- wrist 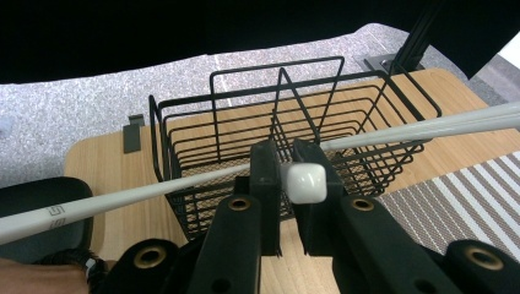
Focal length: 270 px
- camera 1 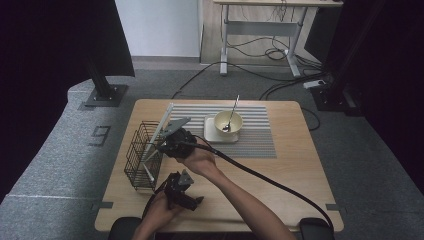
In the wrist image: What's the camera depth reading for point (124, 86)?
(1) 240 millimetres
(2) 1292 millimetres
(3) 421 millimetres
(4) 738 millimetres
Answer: 2
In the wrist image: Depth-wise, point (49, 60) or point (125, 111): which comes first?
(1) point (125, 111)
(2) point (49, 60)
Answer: 2
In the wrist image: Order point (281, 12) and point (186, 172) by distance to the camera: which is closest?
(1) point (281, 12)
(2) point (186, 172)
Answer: 2
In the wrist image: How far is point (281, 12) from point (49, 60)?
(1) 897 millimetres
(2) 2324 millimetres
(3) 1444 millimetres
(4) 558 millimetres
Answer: 1
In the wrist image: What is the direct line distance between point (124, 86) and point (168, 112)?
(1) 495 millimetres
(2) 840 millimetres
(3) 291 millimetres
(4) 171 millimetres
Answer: 3
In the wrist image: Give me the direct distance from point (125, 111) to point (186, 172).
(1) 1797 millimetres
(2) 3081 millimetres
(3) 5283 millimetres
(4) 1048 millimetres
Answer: 4
